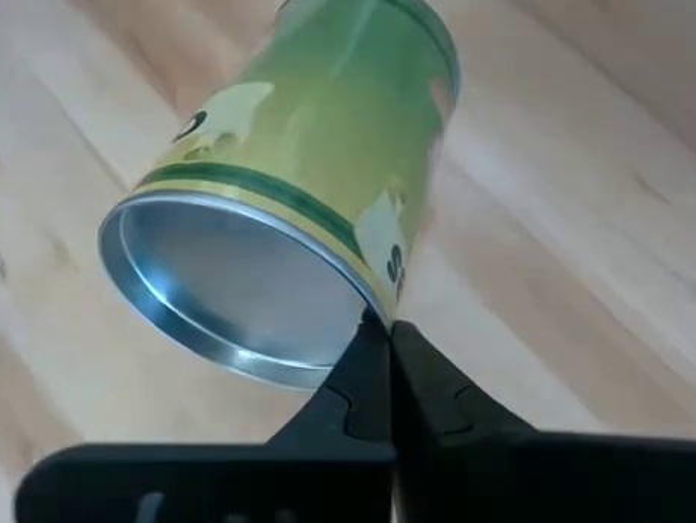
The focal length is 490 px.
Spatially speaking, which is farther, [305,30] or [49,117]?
[49,117]

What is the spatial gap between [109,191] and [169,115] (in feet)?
0.17

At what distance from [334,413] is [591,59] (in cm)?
22.8

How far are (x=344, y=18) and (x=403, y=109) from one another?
0.03 m

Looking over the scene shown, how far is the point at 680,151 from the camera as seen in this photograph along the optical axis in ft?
0.70

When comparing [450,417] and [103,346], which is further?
[103,346]

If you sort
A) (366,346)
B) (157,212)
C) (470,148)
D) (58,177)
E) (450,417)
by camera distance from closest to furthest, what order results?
(450,417)
(366,346)
(157,212)
(470,148)
(58,177)

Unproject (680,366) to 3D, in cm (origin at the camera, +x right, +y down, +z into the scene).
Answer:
(13.1, 4.2, 19.7)

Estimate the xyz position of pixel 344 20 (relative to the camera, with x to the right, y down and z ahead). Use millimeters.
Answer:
(-1, -60, 121)

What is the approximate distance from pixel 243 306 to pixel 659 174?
0.19 meters

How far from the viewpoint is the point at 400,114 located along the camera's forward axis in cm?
11.7

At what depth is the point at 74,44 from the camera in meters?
0.27

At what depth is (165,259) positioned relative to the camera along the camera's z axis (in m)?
0.13

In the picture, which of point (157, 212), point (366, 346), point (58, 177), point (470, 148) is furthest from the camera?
point (58, 177)

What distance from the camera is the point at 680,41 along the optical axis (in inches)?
8.79

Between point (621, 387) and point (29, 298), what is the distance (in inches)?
10.92

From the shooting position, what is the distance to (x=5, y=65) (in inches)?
10.83

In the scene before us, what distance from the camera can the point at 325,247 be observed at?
0.09m

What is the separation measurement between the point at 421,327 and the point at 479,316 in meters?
0.03

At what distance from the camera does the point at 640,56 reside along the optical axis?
0.23 m

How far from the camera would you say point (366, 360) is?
84 millimetres

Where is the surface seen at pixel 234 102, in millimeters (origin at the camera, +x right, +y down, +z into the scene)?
(-25, -35, 108)
